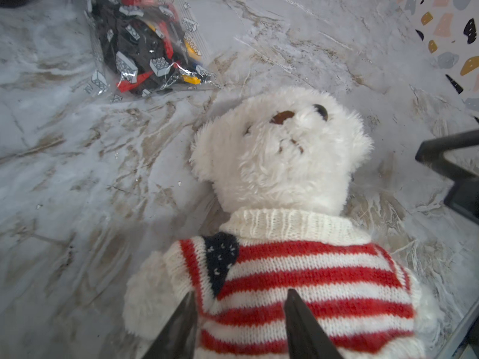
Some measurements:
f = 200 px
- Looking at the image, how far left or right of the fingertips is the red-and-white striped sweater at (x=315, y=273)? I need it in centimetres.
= right by 4.2
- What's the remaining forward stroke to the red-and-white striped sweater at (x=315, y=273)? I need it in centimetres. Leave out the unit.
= 1.8
